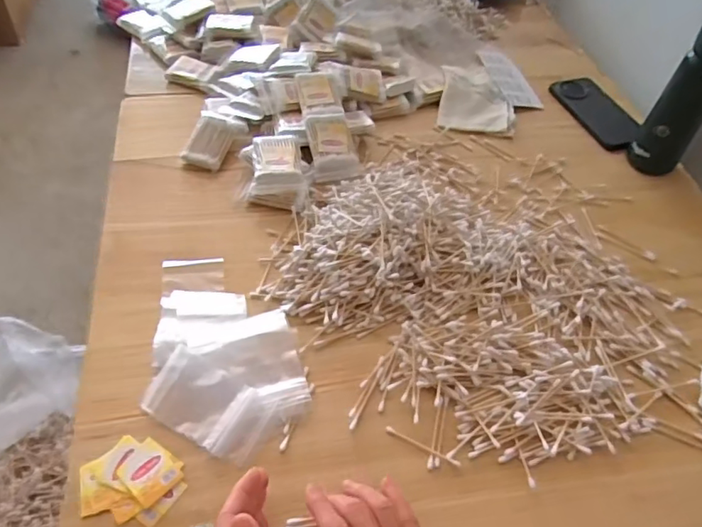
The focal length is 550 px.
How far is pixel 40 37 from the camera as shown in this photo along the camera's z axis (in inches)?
75.35

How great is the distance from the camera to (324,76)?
734 millimetres

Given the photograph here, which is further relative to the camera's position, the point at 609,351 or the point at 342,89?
the point at 342,89

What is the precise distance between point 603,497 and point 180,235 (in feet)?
1.663

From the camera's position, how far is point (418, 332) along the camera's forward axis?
0.539m

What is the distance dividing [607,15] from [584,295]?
24.50 inches

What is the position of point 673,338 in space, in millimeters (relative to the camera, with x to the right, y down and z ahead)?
(324, 75, 564)

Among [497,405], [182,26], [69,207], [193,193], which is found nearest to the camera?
[497,405]

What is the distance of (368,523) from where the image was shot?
0.408 m

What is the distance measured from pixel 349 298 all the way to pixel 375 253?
5.4 centimetres

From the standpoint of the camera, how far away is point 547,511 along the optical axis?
0.464 m

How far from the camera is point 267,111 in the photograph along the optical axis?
0.729 metres

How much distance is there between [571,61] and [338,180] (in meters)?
0.464

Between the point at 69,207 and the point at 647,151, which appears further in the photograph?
the point at 69,207

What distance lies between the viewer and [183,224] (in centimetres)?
66.2

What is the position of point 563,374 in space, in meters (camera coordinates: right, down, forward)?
(0.199, 0.104, 0.525)

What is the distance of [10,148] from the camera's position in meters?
1.455

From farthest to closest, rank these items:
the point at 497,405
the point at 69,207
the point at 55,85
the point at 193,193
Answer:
the point at 55,85
the point at 69,207
the point at 193,193
the point at 497,405

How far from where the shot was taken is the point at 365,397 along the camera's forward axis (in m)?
0.512

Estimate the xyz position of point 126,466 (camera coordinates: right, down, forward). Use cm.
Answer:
(-18.9, 17.1, 45.9)

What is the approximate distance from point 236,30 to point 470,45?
1.226ft

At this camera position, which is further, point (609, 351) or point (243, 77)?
point (243, 77)

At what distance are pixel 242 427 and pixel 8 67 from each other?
189.6 cm
